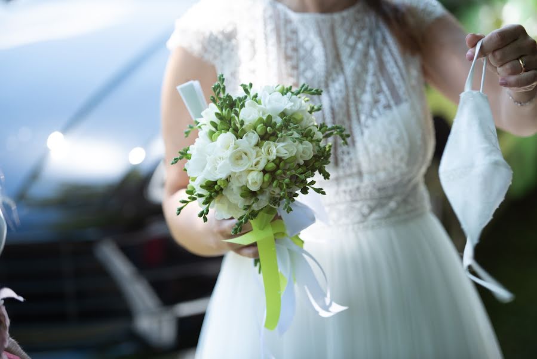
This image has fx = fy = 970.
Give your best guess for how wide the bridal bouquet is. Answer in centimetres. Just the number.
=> 22
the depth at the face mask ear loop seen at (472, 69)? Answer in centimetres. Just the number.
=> 129
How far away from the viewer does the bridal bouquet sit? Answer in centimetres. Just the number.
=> 124
